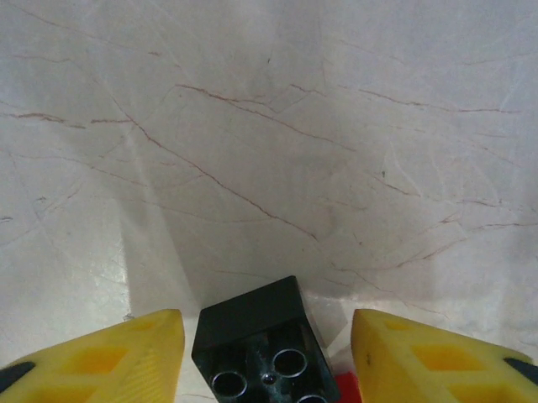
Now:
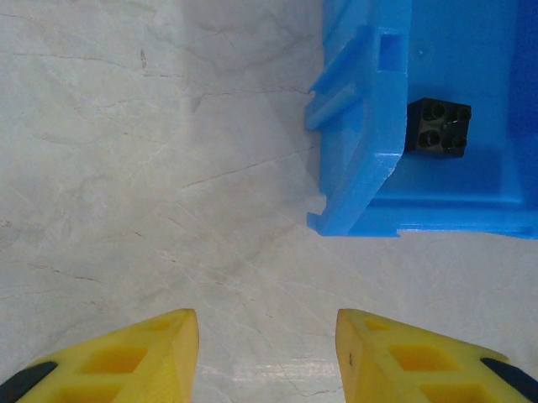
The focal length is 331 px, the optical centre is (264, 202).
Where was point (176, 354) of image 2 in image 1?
on the gripper
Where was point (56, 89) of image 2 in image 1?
out of view
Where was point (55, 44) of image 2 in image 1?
out of view
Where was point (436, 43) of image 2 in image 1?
out of view
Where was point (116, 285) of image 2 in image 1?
out of view
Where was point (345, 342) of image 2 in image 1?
on the gripper
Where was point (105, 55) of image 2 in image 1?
out of view
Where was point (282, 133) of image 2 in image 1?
out of view
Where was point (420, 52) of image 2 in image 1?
out of view
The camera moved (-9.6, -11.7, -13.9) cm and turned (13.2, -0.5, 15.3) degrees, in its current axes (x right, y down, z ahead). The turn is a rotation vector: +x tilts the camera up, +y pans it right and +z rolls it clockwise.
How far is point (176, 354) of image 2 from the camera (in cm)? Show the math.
Match in image 1: it moves with the camera, so can't triangulate
Depth ~ 7.2 cm
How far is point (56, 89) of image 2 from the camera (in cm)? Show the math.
Match in image 1: out of view, so can't triangulate
Depth ~ 19.6 cm
